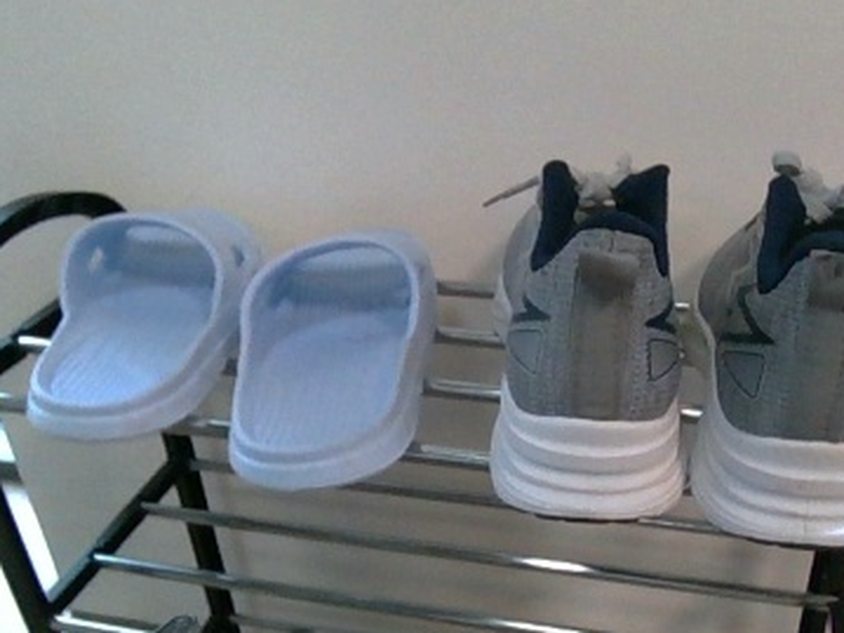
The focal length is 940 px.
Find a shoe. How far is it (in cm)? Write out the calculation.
Position in the image: (588, 422)
Edge pixels: (506, 340), (678, 340)
Span in the image = 678 − 506 = 172 px
Physical span ≈ 7.1 cm
Depth = focal length × physical span ÷ span in the image = 940 × 7.1 ÷ 172 = 38.8 cm
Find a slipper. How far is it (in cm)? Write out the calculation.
Position in the image: (337, 316)
Edge pixels: (241, 350), (423, 368)
Span in the image = √((423 − 241)² + (368 − 350)²) = 183 px
Physical span ≈ 9.5 cm
Depth = focal length × physical span ÷ span in the image = 940 × 9.5 ÷ 183 = 48.8 cm
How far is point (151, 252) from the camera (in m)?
0.536
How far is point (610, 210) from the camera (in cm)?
36.5
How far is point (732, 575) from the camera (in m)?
0.699
